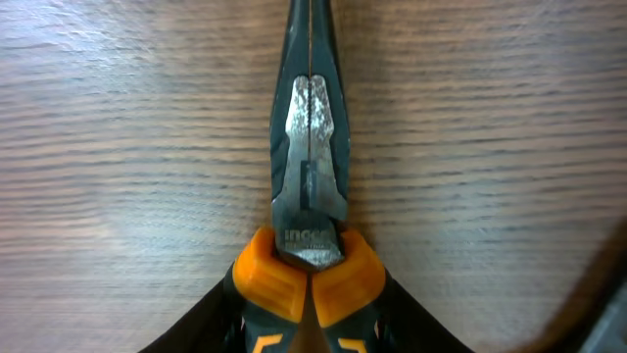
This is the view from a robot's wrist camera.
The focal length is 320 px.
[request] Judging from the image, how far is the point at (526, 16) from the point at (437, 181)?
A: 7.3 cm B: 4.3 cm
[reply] B
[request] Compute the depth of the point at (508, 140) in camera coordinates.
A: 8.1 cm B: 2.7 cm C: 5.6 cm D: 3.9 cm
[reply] A
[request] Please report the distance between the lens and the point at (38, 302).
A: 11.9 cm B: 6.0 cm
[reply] A
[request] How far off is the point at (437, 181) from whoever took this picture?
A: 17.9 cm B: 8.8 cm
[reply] B
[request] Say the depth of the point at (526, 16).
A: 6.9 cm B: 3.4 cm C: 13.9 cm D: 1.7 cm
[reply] A
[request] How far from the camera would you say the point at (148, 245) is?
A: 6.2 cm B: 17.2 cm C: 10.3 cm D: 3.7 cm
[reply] C
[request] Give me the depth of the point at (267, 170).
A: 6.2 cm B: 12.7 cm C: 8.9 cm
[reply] C
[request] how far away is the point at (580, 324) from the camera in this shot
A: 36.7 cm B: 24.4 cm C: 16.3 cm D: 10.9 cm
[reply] D
